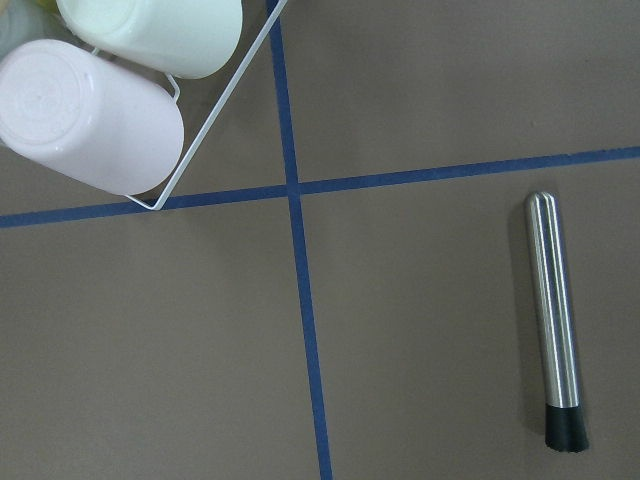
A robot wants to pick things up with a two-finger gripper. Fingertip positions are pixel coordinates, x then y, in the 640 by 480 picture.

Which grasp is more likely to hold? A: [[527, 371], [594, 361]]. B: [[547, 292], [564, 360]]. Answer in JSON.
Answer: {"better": "A", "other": "too_narrow"}

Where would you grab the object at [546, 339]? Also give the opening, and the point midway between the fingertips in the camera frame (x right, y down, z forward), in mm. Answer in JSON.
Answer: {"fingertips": [[533, 338], [581, 333]], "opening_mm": 42, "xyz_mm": [200, 79, 392]}

